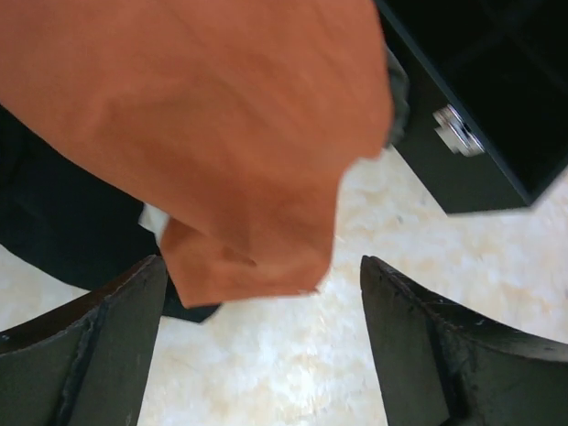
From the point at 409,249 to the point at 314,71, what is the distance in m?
0.16

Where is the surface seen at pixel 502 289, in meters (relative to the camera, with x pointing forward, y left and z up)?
(0.324, -0.174, -0.062)

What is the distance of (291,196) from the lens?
0.26 metres

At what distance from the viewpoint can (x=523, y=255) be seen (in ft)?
1.09

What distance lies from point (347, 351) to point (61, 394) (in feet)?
0.80

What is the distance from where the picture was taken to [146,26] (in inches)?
7.50

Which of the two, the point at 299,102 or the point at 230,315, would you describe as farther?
the point at 230,315

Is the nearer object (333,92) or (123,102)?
(123,102)

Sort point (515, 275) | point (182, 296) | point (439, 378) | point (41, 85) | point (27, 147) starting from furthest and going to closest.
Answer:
point (515, 275), point (182, 296), point (27, 147), point (41, 85), point (439, 378)

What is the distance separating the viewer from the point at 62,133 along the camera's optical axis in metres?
0.17

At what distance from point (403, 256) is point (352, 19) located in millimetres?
172

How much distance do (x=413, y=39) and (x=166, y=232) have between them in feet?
0.58

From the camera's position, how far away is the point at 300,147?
23.4 centimetres

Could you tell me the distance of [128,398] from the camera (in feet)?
0.34

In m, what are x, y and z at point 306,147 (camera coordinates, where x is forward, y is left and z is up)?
(0.235, -0.013, 0.039)

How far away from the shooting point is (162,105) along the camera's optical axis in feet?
0.63

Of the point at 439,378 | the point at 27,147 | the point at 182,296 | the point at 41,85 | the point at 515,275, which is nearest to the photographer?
the point at 439,378

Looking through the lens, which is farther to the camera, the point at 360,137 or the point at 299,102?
the point at 360,137

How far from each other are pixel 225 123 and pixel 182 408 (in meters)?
0.18

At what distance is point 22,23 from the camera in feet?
0.55

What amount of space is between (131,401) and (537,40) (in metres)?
0.33

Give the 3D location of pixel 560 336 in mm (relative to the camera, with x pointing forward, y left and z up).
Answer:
(335, -227, -102)

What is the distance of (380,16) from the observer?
0.734 feet
